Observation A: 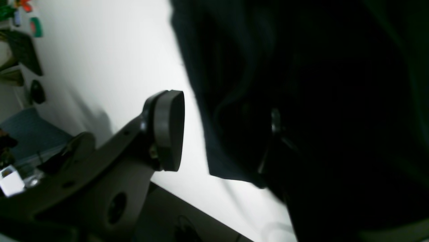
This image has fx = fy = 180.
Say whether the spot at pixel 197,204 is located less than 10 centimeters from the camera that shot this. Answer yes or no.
No
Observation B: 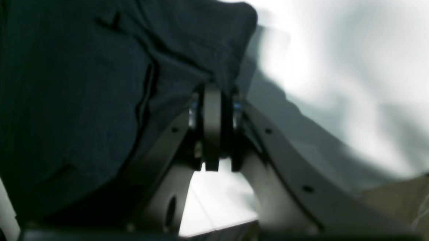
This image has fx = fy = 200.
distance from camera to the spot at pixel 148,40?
15.6 centimeters
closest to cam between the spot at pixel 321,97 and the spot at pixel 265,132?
The spot at pixel 265,132
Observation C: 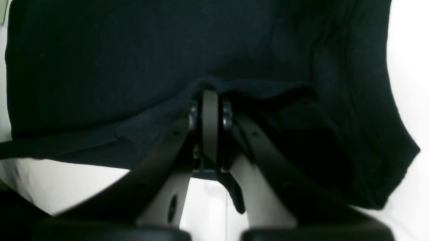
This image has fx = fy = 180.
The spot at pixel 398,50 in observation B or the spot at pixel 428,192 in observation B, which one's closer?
The spot at pixel 398,50 in observation B
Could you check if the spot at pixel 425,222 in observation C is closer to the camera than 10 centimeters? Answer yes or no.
No
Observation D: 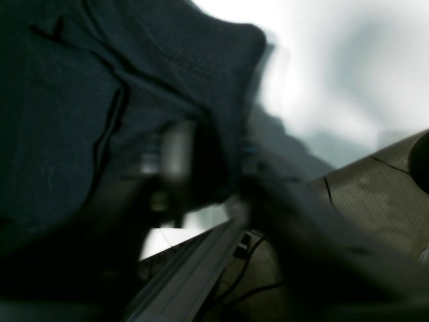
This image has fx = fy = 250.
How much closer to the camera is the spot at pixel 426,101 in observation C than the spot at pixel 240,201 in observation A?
11.1 centimeters
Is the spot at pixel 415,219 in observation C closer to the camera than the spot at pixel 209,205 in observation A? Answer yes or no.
Yes
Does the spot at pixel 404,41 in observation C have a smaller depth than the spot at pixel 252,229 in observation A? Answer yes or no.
Yes
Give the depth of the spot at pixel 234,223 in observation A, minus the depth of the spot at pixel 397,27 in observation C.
13.1 centimeters
